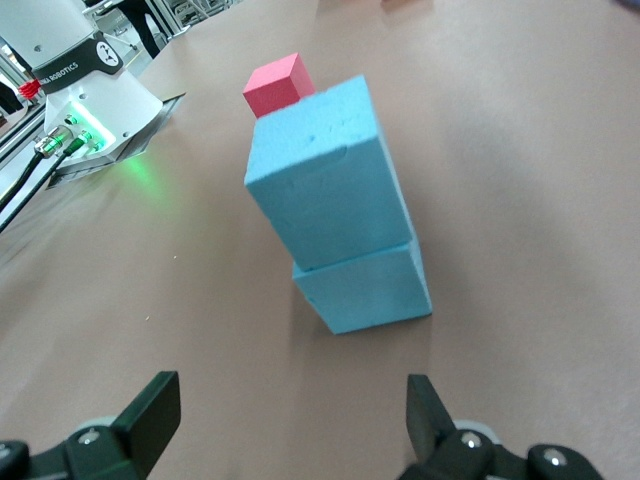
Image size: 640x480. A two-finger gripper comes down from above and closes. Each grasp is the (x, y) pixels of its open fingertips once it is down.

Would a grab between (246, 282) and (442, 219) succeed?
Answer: No

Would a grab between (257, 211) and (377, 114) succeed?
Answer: Yes

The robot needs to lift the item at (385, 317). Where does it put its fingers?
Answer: [[253, 204], [415, 134]]

